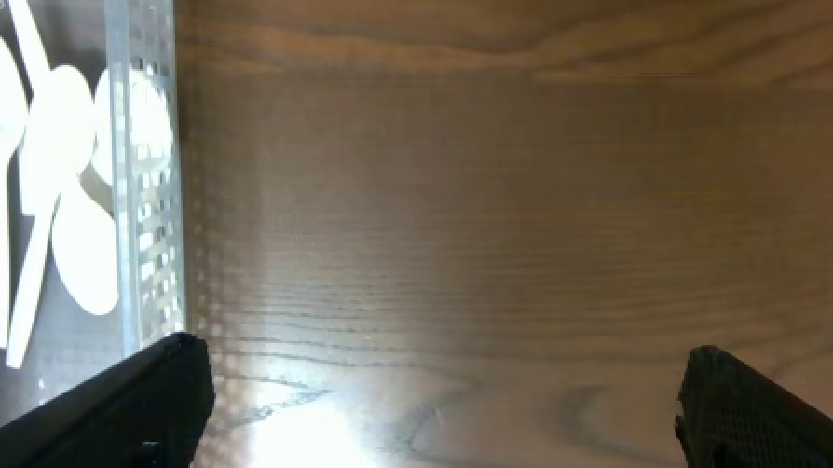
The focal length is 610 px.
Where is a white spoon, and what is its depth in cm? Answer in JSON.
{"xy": [60, 133], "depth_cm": 31.3}
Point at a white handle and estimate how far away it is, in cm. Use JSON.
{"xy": [40, 241], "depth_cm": 32.0}
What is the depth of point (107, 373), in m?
0.076
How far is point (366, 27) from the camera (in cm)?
33.8
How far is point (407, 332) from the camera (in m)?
0.350
